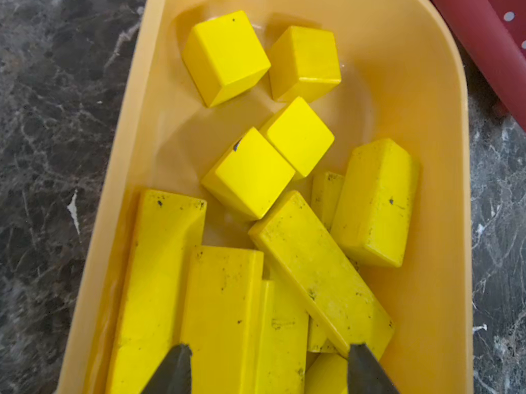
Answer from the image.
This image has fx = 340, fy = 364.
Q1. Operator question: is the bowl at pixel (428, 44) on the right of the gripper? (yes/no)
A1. yes

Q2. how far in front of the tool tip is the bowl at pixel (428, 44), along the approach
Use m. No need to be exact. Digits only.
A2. 0.14

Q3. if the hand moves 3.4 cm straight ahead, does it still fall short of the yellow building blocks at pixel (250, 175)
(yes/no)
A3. yes

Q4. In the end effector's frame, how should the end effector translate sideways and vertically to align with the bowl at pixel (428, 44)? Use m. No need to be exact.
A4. 0.09 right; 0.06 up

